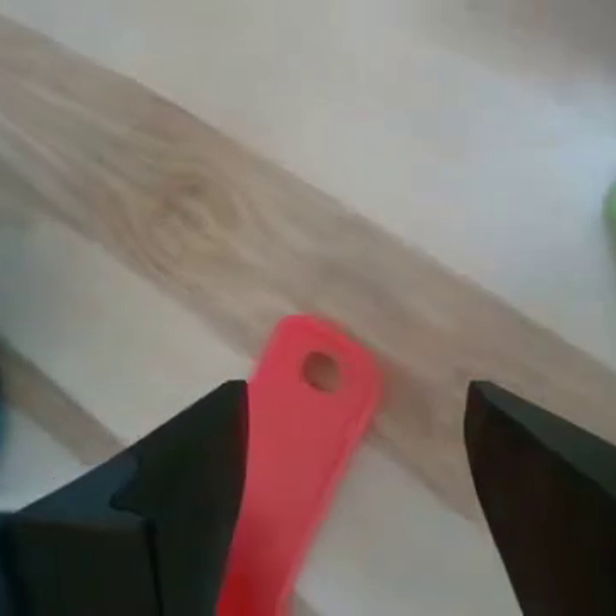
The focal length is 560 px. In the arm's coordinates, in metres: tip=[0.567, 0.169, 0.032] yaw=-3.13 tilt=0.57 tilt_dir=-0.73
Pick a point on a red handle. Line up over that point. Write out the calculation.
Red handle: pixel (305, 420)
Going straight down, the gripper lands at: (400, 391)
Gap right in the image ≈ -0.024 m
Gap up in the image ≈ -0.009 m
Image right, in the arm's axes = (cos(yaw), sin(yaw)) = (cos(-3.13), sin(-3.13)) = (-1.000, -0.012)
Image up, in the arm's axes = (-sin(yaw), cos(yaw)) = (0.012, -1.000)
Move = gap right * image right + gap up * image up = -0.024 * (-1.000, -0.012) + (-0.009) * (0.012, -1.000) = (0.024, 0.009) m
Target = tip + move = (0.567, 0.169) + (0.024, 0.009) = (0.591, 0.178) m
Length of the move = sqrt(0.024^2 + 0.009^2) = 0.026 m
Lined up already (within 0.02 m)? 0.026 >= 0.02, so no
